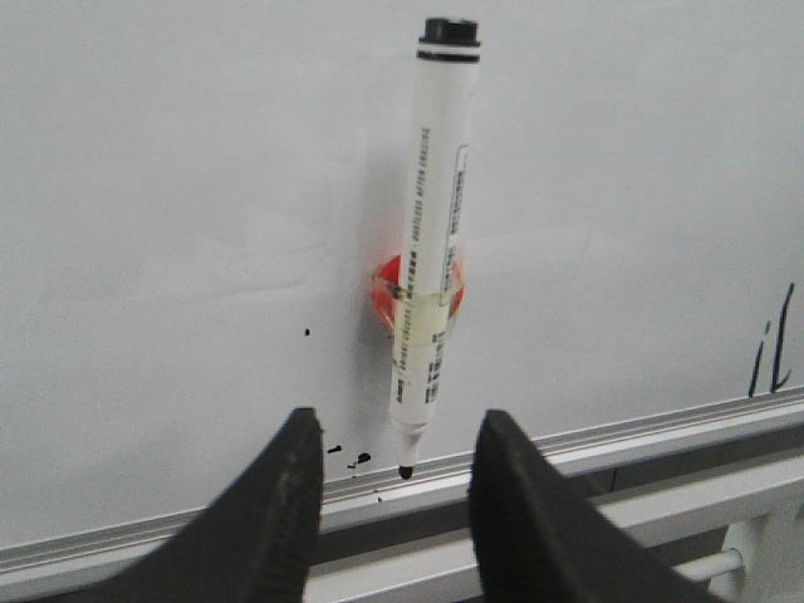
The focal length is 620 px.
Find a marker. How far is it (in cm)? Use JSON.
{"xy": [447, 53], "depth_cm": 14.5}
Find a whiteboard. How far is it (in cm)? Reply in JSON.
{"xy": [202, 153], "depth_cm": 16.0}
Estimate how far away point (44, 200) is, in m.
0.152
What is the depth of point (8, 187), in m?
0.149
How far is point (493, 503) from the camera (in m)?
0.098
